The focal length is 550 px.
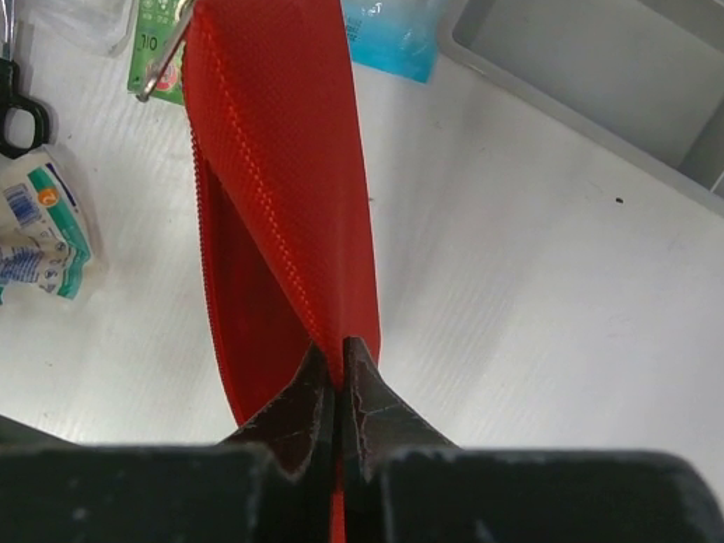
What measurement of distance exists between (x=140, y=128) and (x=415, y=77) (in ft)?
0.465

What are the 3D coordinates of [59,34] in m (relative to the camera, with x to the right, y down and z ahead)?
(-0.150, -0.118, 0.267)

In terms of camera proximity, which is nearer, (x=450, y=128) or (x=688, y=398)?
(x=450, y=128)

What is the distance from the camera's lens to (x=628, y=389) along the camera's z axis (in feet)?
1.028

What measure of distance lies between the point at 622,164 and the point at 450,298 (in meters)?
0.112

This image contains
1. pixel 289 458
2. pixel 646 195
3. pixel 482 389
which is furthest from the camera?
pixel 482 389

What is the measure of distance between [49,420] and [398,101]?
10.70 inches

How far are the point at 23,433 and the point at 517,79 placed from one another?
34.5 centimetres

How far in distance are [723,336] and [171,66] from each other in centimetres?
32.3

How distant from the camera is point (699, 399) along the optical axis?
0.315 m

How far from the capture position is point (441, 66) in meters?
0.273

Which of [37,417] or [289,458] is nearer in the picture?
[289,458]

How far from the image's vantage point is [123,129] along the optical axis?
0.914 ft

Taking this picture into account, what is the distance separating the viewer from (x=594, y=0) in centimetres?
26.5

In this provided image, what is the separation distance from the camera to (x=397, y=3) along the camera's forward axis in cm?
26.0

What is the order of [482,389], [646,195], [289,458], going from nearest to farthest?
[289,458] < [646,195] < [482,389]

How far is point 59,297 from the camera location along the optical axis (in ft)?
0.982

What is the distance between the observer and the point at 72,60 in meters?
0.271

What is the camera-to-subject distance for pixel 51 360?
0.308 meters

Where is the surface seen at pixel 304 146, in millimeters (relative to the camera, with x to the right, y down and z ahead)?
(-11, -24, 103)

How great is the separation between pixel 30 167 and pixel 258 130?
240 mm

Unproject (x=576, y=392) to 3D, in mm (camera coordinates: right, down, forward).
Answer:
(123, 70, 314)

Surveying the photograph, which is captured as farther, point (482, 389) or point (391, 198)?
point (482, 389)
